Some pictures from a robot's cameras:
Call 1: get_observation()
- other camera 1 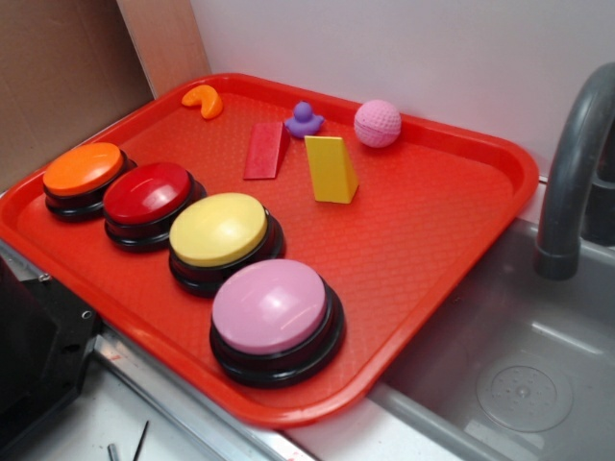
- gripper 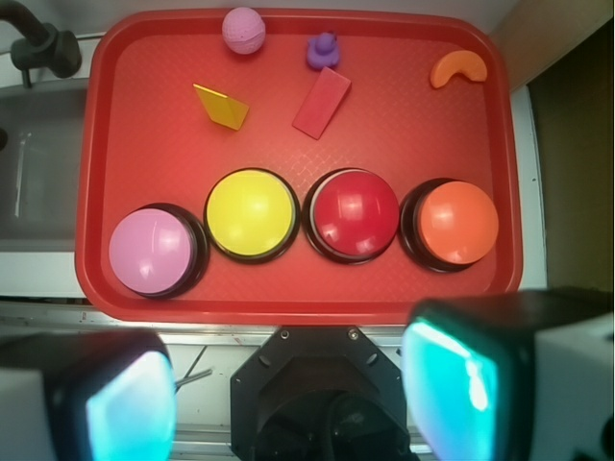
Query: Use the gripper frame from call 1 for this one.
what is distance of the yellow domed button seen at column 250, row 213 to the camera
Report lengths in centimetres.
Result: ~26.1 centimetres
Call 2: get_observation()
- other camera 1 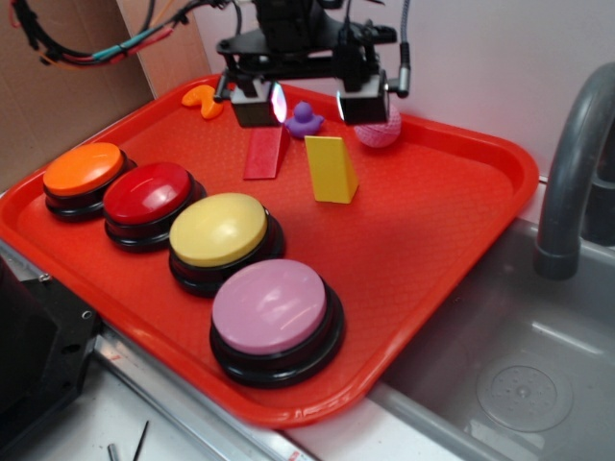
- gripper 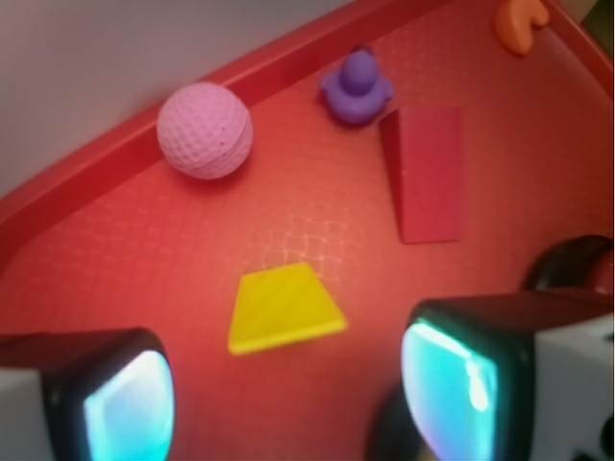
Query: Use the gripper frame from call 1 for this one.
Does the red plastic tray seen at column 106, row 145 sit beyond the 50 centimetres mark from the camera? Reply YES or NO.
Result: NO
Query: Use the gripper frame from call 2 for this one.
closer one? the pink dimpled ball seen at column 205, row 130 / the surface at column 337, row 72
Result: the pink dimpled ball seen at column 205, row 130
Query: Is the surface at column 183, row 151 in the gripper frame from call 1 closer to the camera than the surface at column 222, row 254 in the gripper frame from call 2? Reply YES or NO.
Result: NO
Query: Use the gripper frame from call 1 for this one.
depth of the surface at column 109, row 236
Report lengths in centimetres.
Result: ~28.9 centimetres
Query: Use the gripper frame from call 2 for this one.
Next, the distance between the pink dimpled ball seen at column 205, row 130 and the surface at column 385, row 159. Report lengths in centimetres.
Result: ~8.6 centimetres
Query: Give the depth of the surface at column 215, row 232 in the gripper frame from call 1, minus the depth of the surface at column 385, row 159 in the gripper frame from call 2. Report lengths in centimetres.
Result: 11.2 centimetres
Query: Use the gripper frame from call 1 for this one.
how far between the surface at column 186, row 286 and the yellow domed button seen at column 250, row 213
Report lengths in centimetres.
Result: ~8.7 centimetres
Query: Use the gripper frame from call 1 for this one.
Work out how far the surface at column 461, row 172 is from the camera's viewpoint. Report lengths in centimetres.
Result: ~30.4 centimetres
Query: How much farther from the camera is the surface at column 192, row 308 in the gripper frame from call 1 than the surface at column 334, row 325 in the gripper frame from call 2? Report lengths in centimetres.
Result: 19.9 centimetres
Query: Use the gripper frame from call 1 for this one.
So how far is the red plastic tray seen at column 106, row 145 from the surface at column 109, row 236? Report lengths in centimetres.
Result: ~8.8 centimetres
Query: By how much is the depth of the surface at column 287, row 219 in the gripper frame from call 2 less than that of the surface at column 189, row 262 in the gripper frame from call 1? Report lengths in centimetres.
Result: 11.4 centimetres
